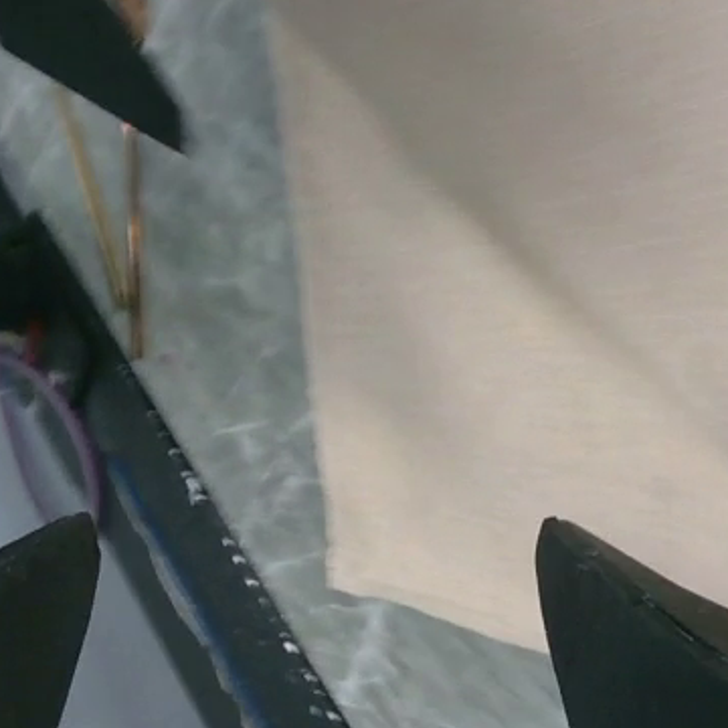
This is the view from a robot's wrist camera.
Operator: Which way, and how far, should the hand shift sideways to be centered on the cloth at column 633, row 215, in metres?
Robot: Right 0.084 metres
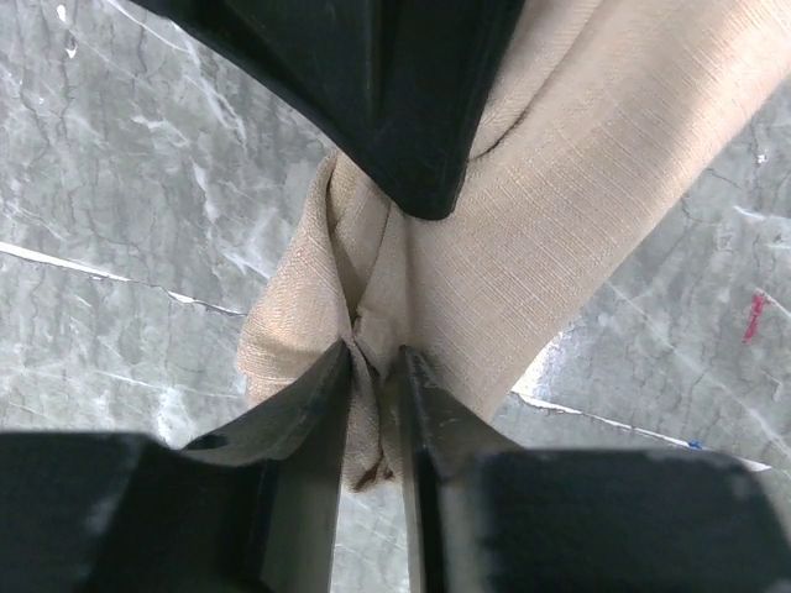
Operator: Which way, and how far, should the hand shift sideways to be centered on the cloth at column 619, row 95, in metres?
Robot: Right 0.066 metres
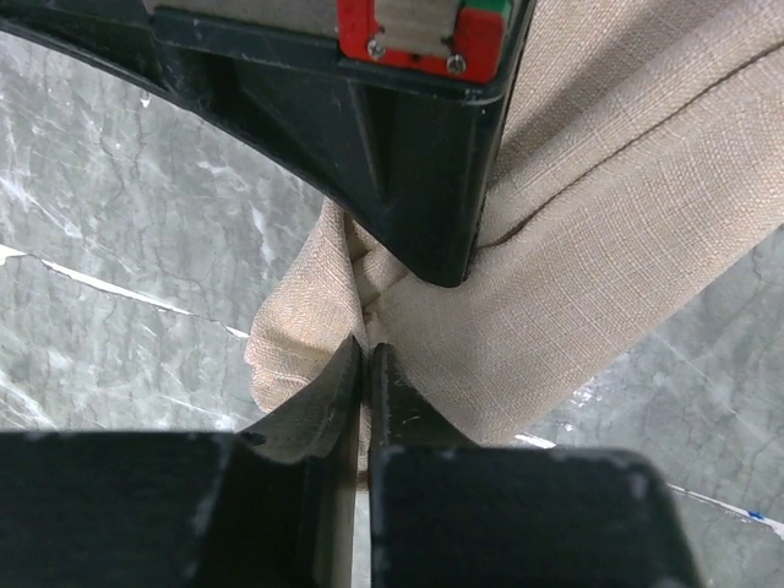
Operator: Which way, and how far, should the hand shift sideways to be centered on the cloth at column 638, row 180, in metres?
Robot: Right 0.069 metres
